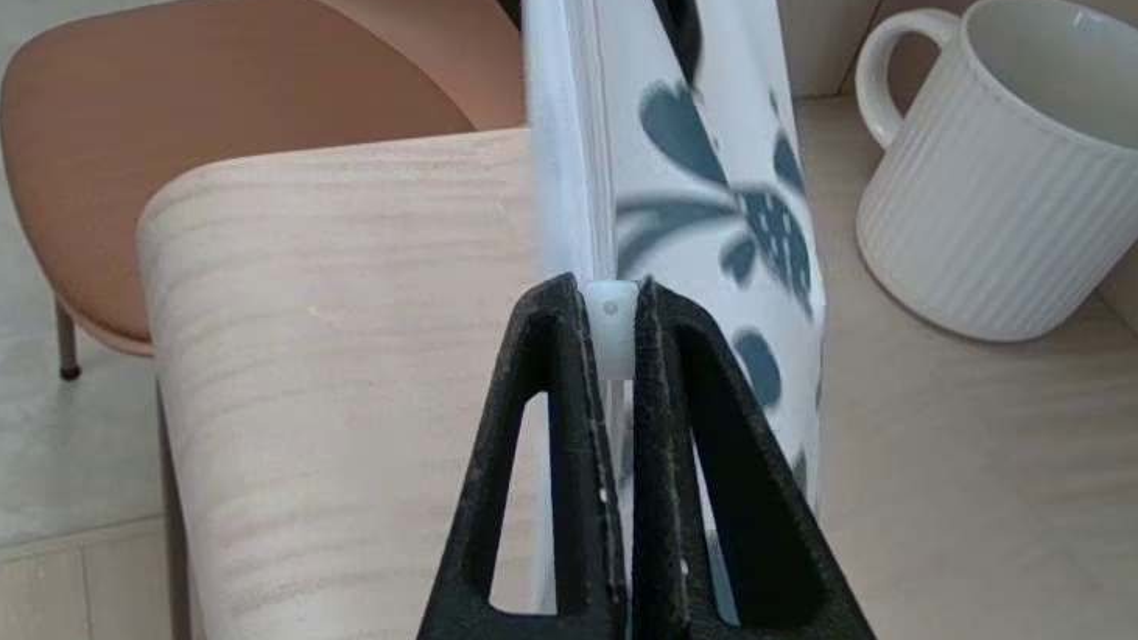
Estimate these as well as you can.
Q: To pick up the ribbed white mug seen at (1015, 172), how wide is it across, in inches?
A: Roughly 4.9 in.
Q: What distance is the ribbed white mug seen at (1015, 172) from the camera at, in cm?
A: I'd estimate 31.9 cm.
